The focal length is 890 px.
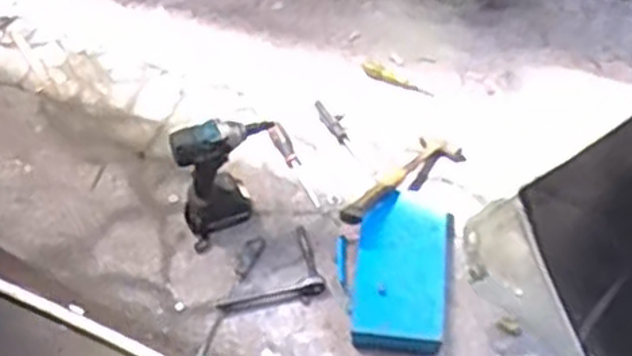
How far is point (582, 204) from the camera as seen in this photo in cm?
177.1

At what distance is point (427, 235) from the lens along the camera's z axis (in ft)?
5.02

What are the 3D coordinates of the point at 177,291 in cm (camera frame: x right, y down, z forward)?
(-24.2, 19.9, 153.4)

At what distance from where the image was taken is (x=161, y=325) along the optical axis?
150.2 cm

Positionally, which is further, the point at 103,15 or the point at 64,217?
the point at 103,15

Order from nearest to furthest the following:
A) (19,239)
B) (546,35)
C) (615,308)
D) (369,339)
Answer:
(369,339) → (19,239) → (546,35) → (615,308)

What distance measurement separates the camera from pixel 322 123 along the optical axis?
67.14 inches

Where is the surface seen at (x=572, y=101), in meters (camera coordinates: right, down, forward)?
(0.491, -0.147, 1.739)

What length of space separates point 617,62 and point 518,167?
345 millimetres

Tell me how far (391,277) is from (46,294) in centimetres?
60.1

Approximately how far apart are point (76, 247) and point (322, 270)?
448 mm

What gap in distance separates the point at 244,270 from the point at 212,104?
379mm

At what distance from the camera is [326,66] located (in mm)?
1798

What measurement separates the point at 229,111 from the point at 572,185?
0.69m

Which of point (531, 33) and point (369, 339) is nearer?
point (369, 339)

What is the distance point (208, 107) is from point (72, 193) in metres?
0.32

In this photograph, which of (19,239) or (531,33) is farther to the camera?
(531,33)

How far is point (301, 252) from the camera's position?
1558mm

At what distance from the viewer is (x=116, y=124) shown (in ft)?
5.63

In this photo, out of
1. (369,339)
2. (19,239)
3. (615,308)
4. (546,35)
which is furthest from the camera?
(615,308)

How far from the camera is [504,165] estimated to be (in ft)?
5.39

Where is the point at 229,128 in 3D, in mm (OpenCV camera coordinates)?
(-140, -80, 1433)

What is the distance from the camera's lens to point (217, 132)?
4.669 feet
